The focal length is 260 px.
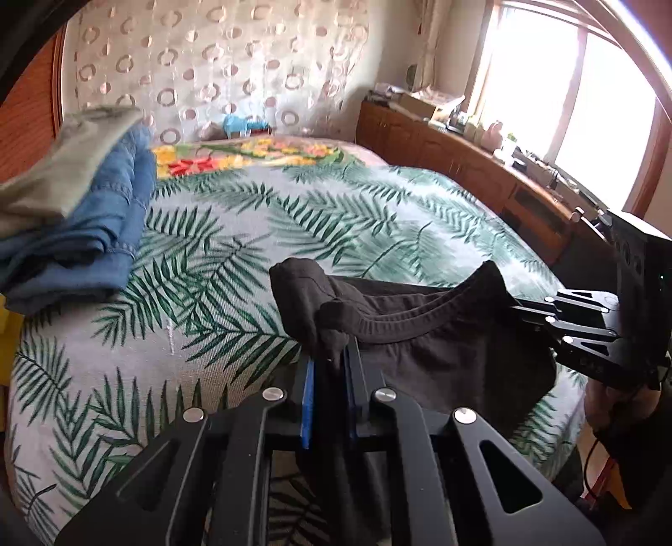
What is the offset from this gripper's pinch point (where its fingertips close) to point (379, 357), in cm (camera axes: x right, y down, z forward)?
(3.1, 1.0, 2.2)

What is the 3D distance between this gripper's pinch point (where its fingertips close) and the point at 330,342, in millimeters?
16

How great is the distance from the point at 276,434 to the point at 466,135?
1976mm

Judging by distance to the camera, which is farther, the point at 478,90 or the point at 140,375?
the point at 478,90

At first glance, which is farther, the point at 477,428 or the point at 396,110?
the point at 396,110

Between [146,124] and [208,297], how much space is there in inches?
75.42

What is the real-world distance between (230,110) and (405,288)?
1925 millimetres

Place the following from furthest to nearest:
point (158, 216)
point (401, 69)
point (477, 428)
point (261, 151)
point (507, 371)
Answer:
point (401, 69)
point (261, 151)
point (158, 216)
point (507, 371)
point (477, 428)

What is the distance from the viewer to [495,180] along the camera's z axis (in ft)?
3.639

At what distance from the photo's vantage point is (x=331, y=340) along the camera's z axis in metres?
0.117

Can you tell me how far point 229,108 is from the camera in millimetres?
1448

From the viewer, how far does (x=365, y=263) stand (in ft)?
0.758

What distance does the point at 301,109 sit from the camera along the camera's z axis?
164.4cm

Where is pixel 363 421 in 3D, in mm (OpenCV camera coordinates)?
(10, 40, 68)

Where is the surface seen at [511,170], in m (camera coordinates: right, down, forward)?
(0.964, -0.598, 1.033)

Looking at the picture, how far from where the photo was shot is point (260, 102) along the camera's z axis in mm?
1500

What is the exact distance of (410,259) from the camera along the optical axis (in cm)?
24.8

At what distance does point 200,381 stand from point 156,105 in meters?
1.956

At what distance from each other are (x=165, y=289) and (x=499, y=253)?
1.262 feet

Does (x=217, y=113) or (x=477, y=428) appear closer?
(x=477, y=428)

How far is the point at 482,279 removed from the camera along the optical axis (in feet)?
0.593

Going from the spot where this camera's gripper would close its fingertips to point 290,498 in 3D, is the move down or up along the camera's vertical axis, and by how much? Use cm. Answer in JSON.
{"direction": "down", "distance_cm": 7.4}

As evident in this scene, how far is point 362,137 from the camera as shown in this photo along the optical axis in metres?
1.910

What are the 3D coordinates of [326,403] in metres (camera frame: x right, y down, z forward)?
(-0.001, 0.053, 0.107)

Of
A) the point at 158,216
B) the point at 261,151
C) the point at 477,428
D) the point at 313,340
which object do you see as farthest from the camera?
the point at 261,151

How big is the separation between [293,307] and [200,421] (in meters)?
0.078

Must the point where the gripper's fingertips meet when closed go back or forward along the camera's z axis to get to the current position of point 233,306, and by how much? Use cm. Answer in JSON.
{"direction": "forward", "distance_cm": 4.4}
